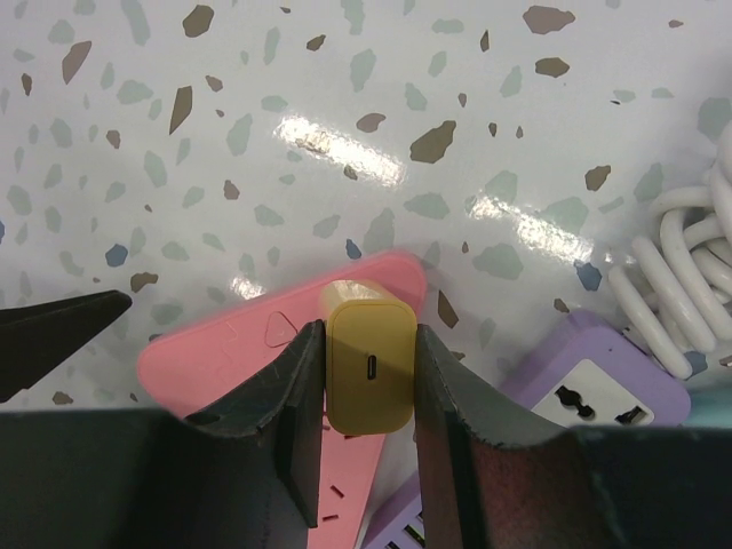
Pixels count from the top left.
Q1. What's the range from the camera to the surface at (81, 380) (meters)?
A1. 0.268 metres

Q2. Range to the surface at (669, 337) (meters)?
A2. 0.157 metres

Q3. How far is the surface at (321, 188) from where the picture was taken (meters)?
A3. 0.224 metres

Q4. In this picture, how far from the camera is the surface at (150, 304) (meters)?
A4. 0.252 metres

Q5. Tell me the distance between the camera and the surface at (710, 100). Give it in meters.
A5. 0.183 metres

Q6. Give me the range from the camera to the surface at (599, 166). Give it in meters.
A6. 0.194 metres

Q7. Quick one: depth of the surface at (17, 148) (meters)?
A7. 0.264 metres

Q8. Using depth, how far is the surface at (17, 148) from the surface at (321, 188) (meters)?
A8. 0.193 metres

